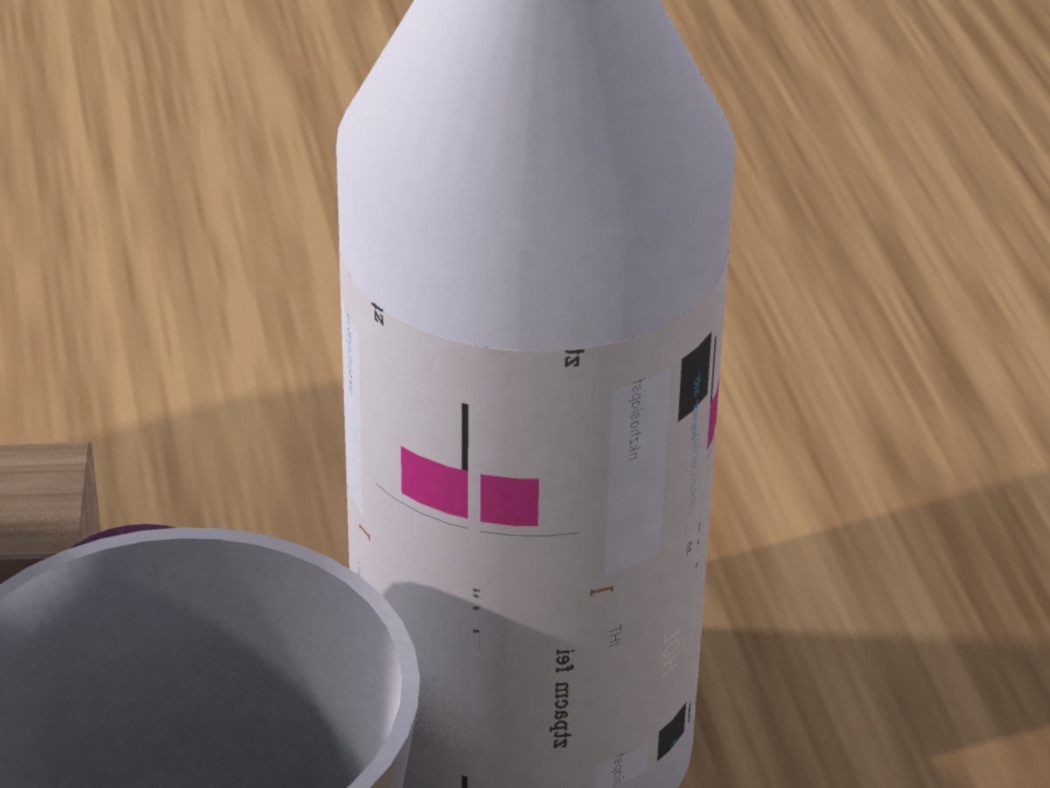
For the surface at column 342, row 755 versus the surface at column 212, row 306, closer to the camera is the surface at column 342, row 755.
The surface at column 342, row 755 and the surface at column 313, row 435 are 0.165 m apart.
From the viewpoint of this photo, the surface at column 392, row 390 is 0.473 m away.
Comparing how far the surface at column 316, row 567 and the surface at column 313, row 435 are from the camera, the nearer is the surface at column 316, row 567.
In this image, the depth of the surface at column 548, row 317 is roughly 0.452 m.
